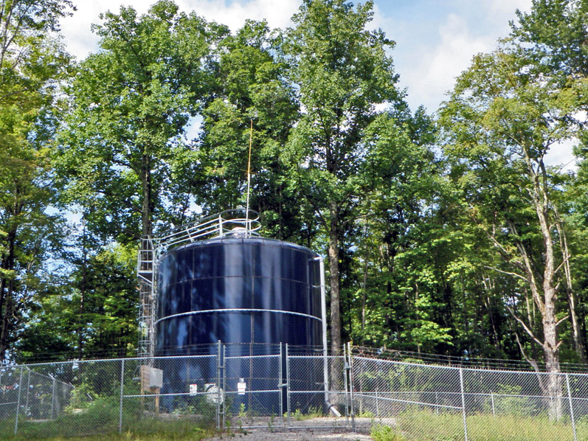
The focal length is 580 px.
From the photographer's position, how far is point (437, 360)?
30843 mm

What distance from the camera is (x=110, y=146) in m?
29.3

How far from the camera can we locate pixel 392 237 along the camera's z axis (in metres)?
35.2

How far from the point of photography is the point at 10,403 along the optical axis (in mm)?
15460

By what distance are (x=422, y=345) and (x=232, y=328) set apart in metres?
13.7

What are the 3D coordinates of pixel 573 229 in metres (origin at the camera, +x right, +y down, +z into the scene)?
(15.34, 0.53, 32.64)

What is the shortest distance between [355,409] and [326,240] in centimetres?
1670

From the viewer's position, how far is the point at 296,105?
32178 mm

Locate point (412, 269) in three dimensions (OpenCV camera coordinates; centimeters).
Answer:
(624, 261, 3111)

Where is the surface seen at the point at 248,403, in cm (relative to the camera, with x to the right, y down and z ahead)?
(-136, 552, 1743)

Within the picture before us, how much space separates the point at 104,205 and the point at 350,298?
14.1 m

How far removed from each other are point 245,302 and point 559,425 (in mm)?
9806

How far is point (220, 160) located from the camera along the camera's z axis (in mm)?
30002

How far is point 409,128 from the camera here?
3225 cm

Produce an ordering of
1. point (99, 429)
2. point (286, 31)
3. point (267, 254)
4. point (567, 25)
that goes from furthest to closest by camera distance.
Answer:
point (286, 31)
point (567, 25)
point (267, 254)
point (99, 429)

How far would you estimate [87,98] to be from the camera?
104ft

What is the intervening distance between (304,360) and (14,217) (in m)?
17.0

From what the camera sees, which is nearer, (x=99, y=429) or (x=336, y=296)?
(x=99, y=429)

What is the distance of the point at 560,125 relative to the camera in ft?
86.6

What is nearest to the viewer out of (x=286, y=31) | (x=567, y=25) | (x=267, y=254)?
(x=267, y=254)

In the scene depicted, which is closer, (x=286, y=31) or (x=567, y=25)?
(x=567, y=25)

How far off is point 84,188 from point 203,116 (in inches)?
321

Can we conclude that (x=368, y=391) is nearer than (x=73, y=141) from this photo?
Yes
